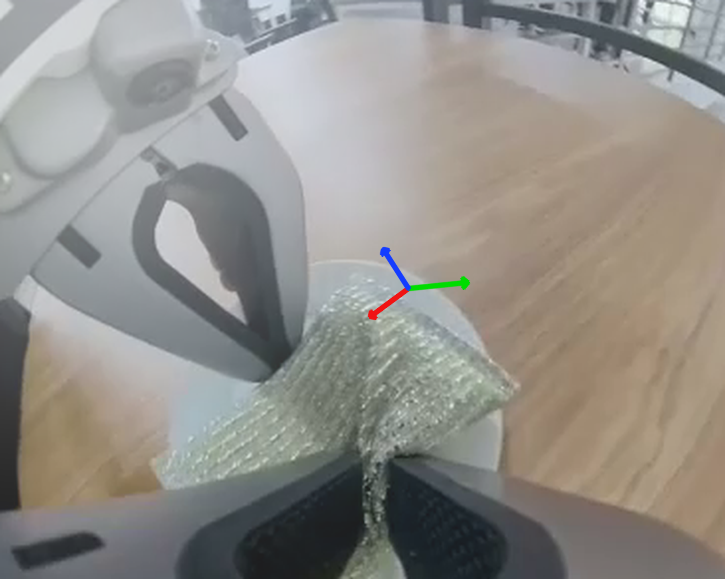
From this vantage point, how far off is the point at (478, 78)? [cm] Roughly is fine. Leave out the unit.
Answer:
30
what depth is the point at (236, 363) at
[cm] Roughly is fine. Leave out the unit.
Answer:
12
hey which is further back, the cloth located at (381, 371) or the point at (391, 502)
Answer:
cloth located at (381, 371)
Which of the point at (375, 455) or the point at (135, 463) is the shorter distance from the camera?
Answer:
point at (375, 455)
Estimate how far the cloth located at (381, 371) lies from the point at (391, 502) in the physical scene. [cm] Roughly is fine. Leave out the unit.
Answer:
5
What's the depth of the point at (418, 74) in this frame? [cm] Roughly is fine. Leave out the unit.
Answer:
33
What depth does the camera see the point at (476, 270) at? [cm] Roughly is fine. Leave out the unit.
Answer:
16
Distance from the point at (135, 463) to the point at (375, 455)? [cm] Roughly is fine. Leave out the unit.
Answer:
15
